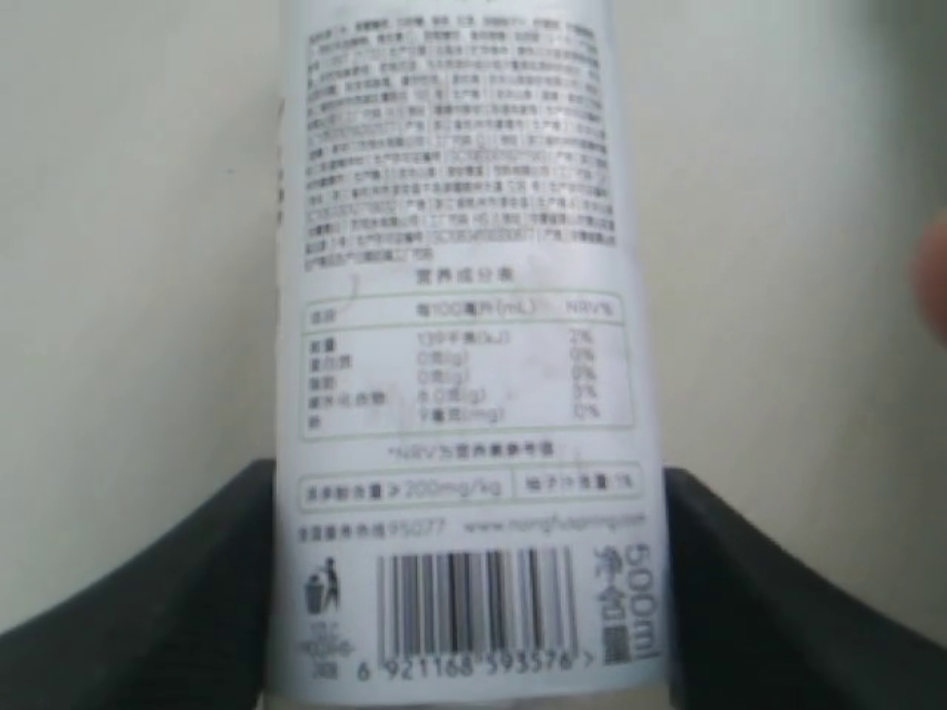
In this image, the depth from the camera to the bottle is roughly 10 cm.
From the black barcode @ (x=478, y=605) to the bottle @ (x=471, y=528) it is 1 cm.
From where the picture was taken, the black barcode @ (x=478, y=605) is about 10 cm away.
